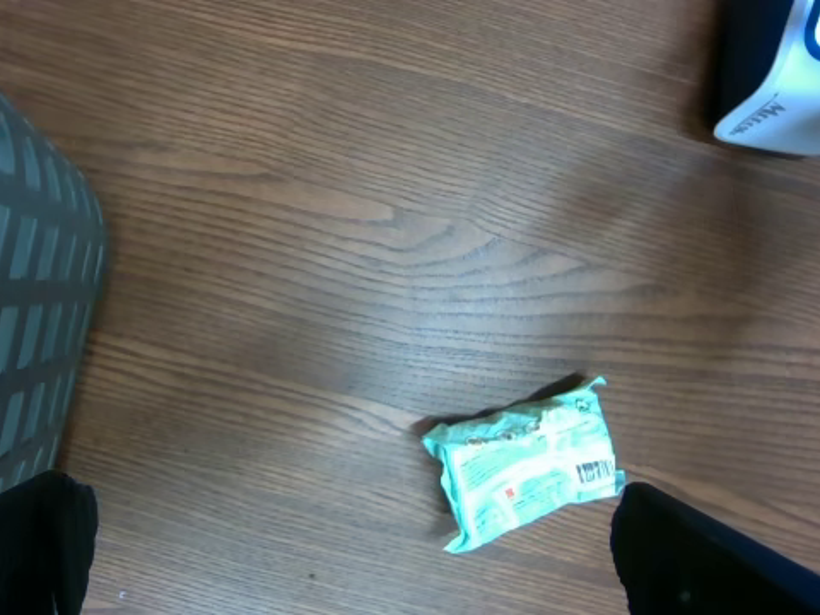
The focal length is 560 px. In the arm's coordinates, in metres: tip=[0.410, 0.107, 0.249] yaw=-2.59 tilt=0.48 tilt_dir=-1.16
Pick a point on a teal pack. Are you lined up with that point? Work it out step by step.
Teal pack: pixel (528, 455)
Spot straight below the gripper: (318, 371)
Error right in the image ≈ 0.127 m
Error up in the image ≈ -0.048 m
Image right, in the arm's axes = (cos(yaw), sin(yaw)) = (cos(-2.59), sin(-2.59)) = (-0.852, -0.524)
Image up, in the arm's axes = (-sin(yaw), cos(yaw)) = (0.524, -0.852)
Move = error right × image right + error up × image up = 0.127 × (-0.852, -0.524) + (-0.048) × (0.524, -0.852) = (-0.133, -0.026) m
Goal = tip + move = (0.410, 0.107) + (-0.133, -0.026) = (0.277, 0.081) m
Length of the move = √((-0.133)² + (-0.026)²) = 0.136 m
Lined up (within 0.02 m)? 0.136 ≥ 0.02, so no
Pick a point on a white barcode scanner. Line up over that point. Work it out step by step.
White barcode scanner: pixel (805, 87)
Spot straight below the gripper: (318, 371)
Error right in the image ≈ 0.266 m
Error up in the image ≈ 0.164 m
Image right, in the arm's axes = (cos(yaw), sin(yaw)) = (cos(-2.59), sin(-2.59)) = (-0.852, -0.524)
Image up, in the arm's axes = (-sin(yaw), cos(yaw)) = (0.524, -0.852)
Move = error right × image right + error up × image up = 0.266 × (-0.852, -0.524) + 0.164 × (0.524, -0.852) = (-0.141, -0.279) m
Goal = tip + move = (0.410, 0.107) + (-0.141, -0.279) = (0.269, -0.172) m
Length of the move = √((-0.141)² + (-0.279)²) = 0.313 m
Lined up to begin with (within 0.02 m)? 0.313 ≥ 0.02, so no
